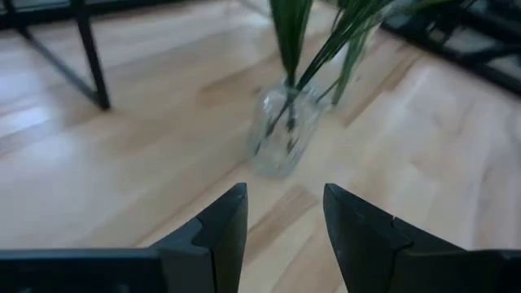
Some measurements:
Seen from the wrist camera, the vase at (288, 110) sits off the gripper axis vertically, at 1 cm up.
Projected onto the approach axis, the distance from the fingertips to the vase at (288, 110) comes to 13 cm.
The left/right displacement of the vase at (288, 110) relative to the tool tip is 1 cm to the right.
